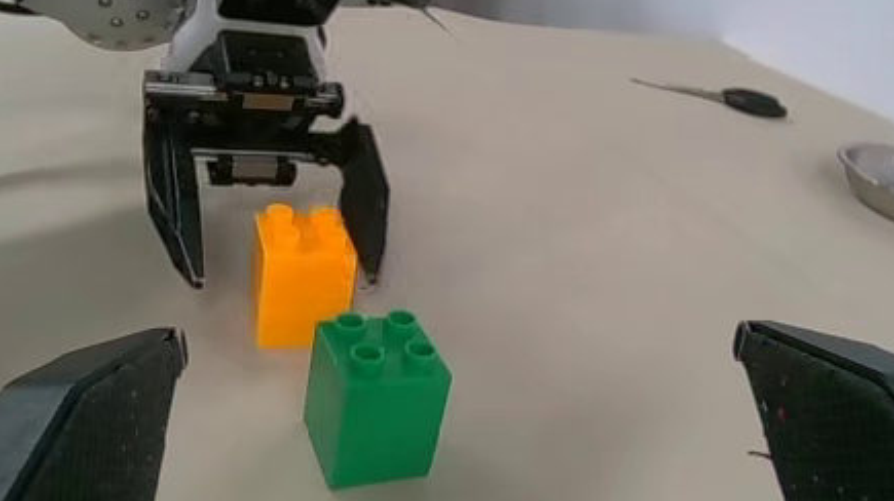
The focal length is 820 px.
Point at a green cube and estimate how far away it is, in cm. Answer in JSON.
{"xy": [379, 378], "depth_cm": 21.9}
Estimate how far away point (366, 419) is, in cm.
22.1
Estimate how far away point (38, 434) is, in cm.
6.9
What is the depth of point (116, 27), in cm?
34.7
